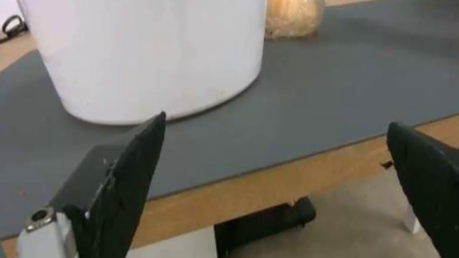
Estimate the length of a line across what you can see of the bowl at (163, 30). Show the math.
Actual size ~ 19.8 cm
Opposite edges: (31, 34), (264, 27)
Size in pixels = sqrt((264 - 31)**2 + (34 - 27)**2) = 233 px
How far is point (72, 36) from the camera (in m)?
0.215
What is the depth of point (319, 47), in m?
0.397
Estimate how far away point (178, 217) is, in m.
0.207
